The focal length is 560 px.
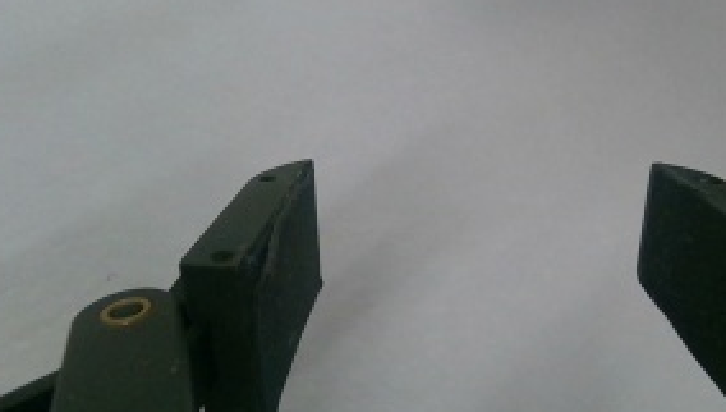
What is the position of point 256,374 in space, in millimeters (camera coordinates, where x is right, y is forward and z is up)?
(-13, 73, -22)

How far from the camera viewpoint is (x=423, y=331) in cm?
14.6

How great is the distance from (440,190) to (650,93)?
3.91 inches

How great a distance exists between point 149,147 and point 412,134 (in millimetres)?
73

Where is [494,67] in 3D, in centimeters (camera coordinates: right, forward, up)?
(4.5, 18.6, 4.7)

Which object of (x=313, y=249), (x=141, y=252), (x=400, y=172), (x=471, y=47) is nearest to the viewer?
(x=313, y=249)

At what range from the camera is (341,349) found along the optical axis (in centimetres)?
14.0

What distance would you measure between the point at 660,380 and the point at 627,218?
5.1cm

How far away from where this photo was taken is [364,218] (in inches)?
6.09

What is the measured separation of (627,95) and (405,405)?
13.8 centimetres

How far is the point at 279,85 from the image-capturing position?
0.544 feet

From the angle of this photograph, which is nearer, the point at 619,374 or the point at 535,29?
the point at 619,374

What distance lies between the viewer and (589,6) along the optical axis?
209 mm

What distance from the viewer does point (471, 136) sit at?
0.17m

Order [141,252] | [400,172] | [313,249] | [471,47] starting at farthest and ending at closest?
[471,47] > [400,172] > [141,252] > [313,249]

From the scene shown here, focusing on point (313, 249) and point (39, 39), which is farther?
point (39, 39)

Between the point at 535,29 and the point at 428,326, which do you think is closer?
the point at 428,326

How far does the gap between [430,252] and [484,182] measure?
0.097ft

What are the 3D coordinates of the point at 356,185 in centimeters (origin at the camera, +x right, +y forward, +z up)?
(-0.1, 15.8, 0.6)

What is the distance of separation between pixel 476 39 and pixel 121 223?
125 millimetres

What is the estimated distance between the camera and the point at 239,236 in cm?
7.6

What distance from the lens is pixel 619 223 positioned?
17.2cm

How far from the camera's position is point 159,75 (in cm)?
15.9
